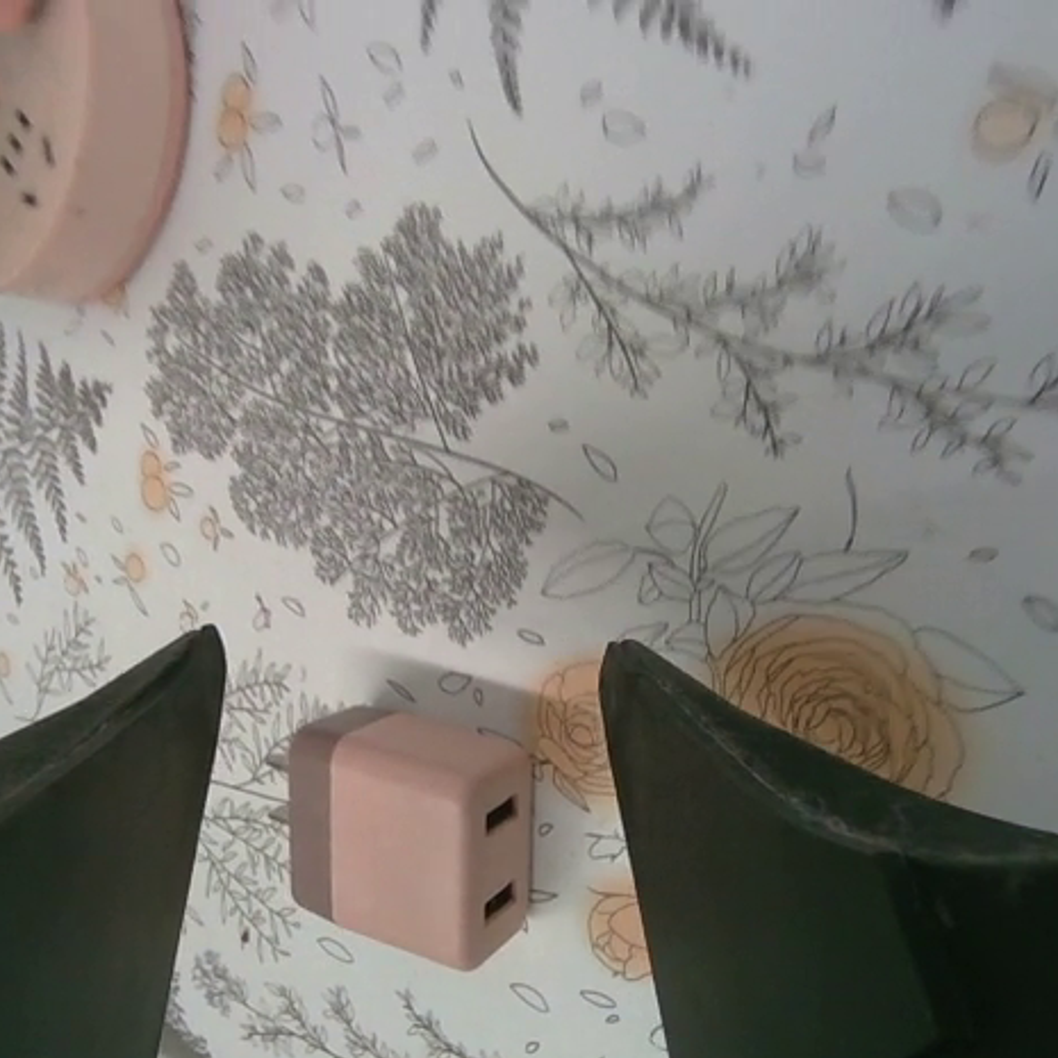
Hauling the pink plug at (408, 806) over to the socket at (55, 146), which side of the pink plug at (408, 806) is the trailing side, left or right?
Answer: right
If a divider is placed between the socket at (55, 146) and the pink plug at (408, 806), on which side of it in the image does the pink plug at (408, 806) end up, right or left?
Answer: right
